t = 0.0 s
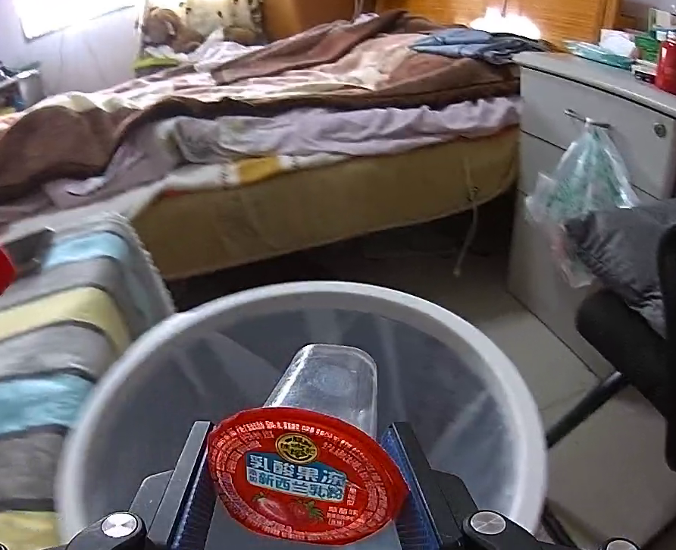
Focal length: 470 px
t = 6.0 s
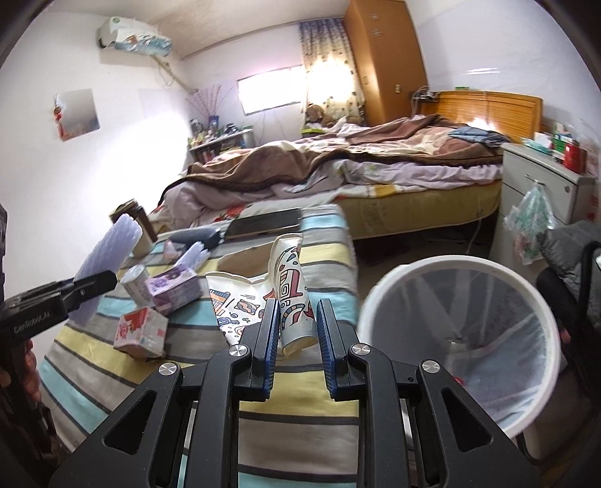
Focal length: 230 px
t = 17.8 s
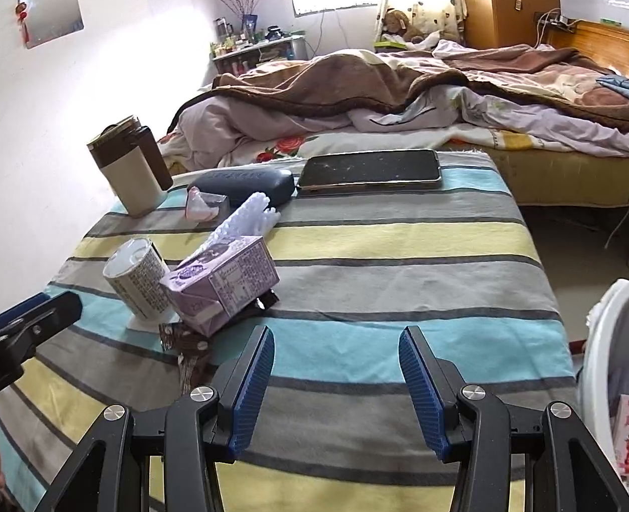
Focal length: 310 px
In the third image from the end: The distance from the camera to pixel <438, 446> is 29.2 centimeters.
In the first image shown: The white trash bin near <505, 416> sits 21.7 centimeters from the camera.
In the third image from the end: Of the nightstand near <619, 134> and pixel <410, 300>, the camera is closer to pixel <410, 300>.
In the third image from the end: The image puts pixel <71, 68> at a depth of 233.7 centimeters.
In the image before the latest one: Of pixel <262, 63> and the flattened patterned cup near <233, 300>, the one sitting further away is pixel <262, 63>.
